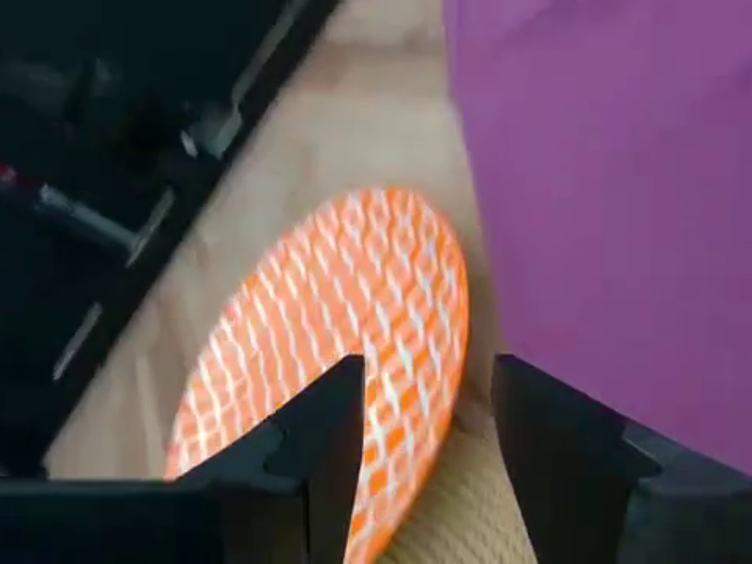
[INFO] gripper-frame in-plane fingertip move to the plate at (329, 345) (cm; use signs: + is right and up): [-3.5, -6.6]
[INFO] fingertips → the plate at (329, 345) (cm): 15.7
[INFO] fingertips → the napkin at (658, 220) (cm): 10.8
